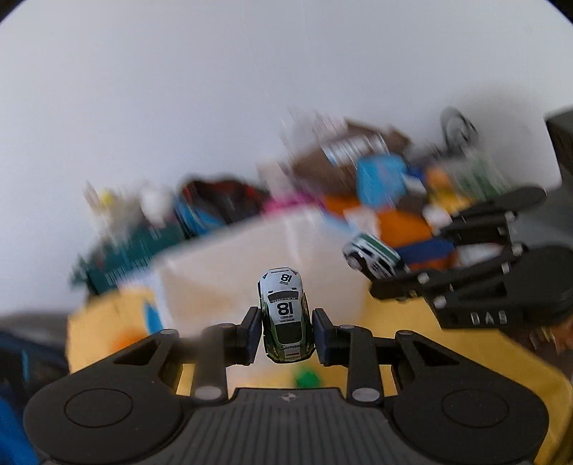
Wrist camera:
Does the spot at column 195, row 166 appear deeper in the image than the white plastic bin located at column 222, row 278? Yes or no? yes
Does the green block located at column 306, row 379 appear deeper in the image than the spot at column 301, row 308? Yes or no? yes
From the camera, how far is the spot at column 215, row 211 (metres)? 0.60 metres
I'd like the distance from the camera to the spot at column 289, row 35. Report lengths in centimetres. 62 centimetres
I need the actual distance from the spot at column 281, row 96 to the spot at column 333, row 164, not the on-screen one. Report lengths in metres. 0.32 metres
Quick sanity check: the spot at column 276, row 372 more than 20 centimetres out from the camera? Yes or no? yes
